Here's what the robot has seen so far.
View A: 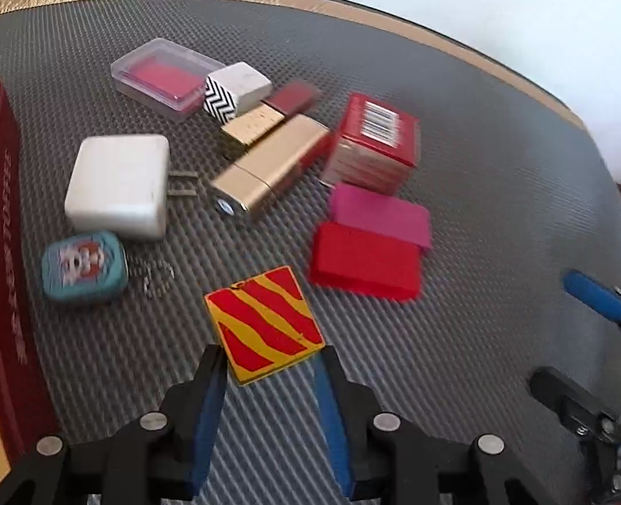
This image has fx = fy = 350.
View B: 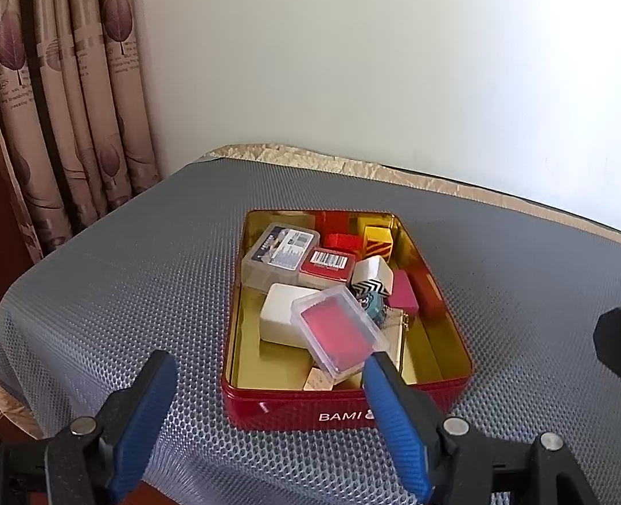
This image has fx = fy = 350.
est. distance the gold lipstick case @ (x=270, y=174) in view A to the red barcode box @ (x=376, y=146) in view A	6.0cm
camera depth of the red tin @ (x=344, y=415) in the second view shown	23.0cm
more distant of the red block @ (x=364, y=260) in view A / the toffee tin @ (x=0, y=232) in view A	the red block
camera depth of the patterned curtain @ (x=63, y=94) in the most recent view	60.2cm
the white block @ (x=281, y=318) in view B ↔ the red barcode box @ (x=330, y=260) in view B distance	8.0cm
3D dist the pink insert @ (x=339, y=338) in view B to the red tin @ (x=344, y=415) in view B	6.4cm
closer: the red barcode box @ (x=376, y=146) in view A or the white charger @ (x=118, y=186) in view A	the white charger
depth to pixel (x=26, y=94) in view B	51.2cm
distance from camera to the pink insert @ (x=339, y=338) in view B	27.4cm
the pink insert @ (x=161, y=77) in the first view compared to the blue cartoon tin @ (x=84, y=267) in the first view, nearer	the blue cartoon tin
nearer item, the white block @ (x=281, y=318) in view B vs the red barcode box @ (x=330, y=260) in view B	the white block
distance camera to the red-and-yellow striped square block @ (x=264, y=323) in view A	11.4cm
